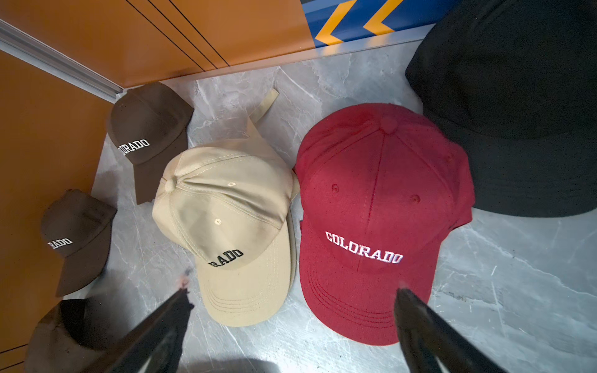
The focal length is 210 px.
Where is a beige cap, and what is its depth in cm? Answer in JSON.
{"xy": [229, 185], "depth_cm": 25.6}
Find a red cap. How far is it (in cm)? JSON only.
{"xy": [384, 175], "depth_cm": 18.4}
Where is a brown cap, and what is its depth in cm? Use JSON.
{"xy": [150, 117], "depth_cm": 40.1}
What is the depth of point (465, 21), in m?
0.213
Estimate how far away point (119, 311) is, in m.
0.436
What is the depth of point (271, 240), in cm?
30.7
